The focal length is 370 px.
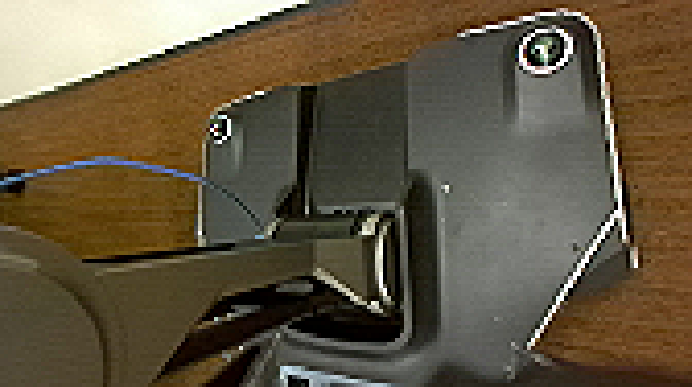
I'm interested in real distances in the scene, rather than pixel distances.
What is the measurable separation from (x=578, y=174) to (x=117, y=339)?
1.452ft

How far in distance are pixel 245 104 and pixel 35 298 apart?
1.894 ft

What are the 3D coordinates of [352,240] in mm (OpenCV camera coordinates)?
(8, 50, 395)

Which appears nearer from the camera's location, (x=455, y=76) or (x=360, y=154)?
(x=455, y=76)

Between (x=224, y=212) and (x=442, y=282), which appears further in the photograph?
(x=224, y=212)

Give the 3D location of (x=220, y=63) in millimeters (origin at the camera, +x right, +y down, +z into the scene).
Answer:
(-338, -352, 1007)

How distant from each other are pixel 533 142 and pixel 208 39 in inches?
37.05

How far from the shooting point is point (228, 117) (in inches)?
27.46

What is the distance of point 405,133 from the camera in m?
0.55

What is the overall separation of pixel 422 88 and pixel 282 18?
59.1cm

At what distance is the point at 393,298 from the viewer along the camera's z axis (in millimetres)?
438

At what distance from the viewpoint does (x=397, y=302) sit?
0.45 m

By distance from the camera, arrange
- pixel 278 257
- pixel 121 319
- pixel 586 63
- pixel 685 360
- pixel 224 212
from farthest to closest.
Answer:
1. pixel 224 212
2. pixel 685 360
3. pixel 586 63
4. pixel 278 257
5. pixel 121 319

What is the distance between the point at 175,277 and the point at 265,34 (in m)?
0.86

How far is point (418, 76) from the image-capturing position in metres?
0.52

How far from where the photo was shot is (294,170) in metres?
0.61

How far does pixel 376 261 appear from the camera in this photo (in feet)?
1.38

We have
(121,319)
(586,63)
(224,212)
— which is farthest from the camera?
(224,212)

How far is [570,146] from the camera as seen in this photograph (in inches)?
16.40

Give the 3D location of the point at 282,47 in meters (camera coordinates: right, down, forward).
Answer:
(-0.153, -0.356, 0.902)

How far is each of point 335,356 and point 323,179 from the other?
26.9cm

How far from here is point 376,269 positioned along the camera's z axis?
41.9cm

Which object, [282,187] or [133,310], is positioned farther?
[282,187]
